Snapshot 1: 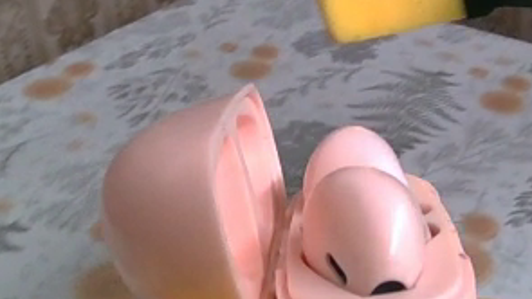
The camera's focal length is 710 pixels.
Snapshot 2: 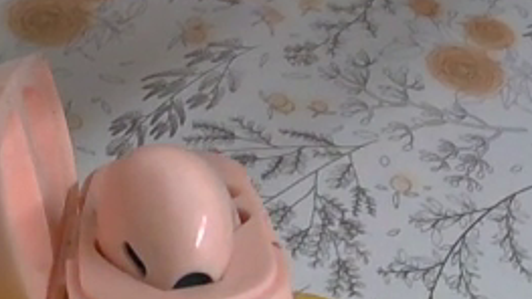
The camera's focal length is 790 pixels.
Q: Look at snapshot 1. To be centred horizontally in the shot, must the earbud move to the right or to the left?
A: left
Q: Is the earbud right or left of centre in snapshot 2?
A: left
